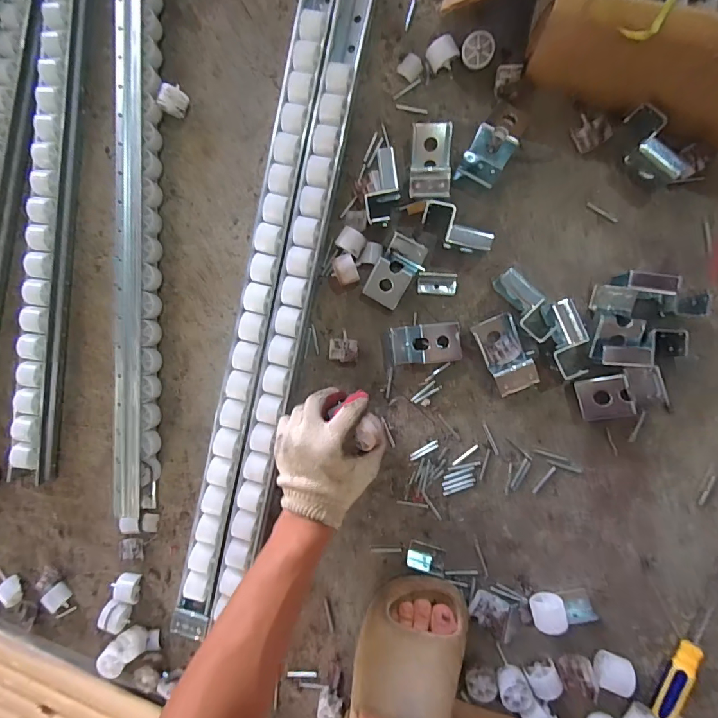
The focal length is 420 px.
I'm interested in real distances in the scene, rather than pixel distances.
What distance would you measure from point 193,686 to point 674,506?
1.669ft

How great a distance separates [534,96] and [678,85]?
0.434 ft

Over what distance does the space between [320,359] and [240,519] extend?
0.215 m

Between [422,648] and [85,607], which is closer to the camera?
[422,648]

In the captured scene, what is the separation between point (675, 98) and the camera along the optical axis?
41.4cm

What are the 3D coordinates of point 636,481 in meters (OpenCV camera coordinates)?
(0.310, 0.137, 0.492)

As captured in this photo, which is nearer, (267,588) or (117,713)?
(267,588)

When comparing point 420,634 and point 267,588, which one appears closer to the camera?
point 267,588

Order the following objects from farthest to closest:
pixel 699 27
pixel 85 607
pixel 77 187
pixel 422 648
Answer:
pixel 85 607, pixel 77 187, pixel 422 648, pixel 699 27

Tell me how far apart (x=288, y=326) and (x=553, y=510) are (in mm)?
375

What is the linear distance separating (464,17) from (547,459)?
528mm

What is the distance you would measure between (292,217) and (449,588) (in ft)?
1.514

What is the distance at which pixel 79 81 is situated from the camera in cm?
51.7

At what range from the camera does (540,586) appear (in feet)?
1.664

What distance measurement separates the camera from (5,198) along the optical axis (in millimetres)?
527

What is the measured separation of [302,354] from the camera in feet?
1.696

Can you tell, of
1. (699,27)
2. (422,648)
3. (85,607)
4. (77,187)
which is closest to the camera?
(699,27)

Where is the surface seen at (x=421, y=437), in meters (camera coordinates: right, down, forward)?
(0.074, 0.094, 0.514)

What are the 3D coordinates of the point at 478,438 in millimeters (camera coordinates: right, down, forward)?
(141, 93, 507)

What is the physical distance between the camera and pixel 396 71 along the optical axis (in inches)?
19.42

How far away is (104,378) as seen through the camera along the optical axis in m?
0.556

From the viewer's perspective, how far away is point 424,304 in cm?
50.6

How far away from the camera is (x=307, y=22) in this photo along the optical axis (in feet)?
1.517
